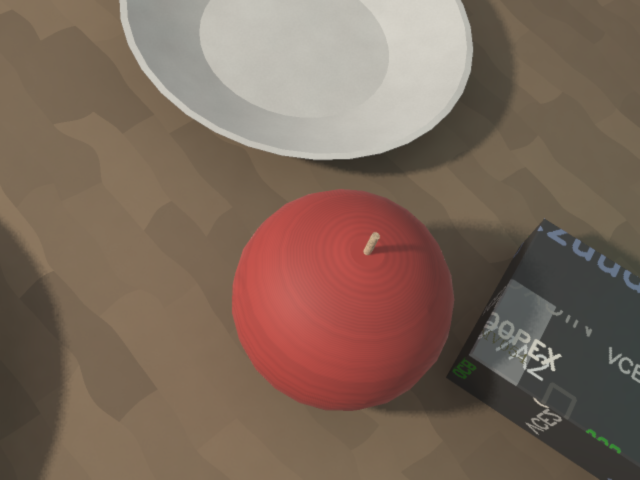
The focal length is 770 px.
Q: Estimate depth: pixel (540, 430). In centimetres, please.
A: about 29.4cm
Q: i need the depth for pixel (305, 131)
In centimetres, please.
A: about 33.8cm
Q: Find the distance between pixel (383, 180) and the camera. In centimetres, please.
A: about 34.6cm
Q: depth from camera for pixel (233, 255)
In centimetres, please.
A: about 31.3cm
